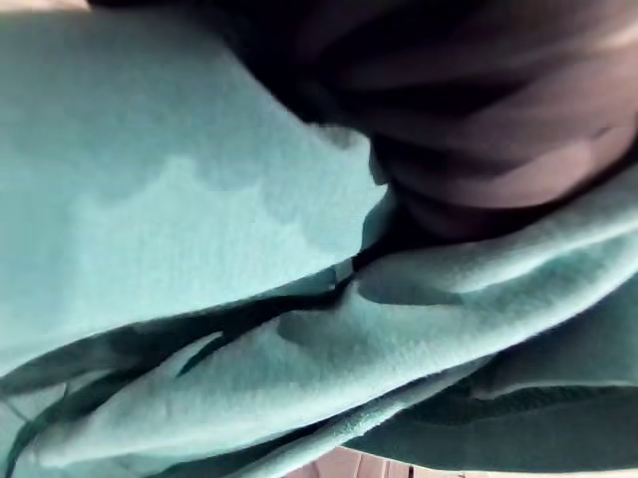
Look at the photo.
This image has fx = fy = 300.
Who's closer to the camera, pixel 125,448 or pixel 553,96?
pixel 553,96

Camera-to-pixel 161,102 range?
7.1 cm

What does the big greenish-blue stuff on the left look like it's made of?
It looks like soft woven fabric.

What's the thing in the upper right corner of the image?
It's a dark brownish, smooth-looking shape with soft folds or bands, but I can't tell exactly what it is.

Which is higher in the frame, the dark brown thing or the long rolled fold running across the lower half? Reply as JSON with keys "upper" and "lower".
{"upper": "dark brown thing", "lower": "long rolled fold"}

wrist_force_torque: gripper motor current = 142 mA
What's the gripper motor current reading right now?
The gripper motor current is 142 mA.

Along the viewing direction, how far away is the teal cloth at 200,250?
8.5 cm

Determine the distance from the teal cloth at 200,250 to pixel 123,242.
1.8 cm

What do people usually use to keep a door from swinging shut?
A doorstop

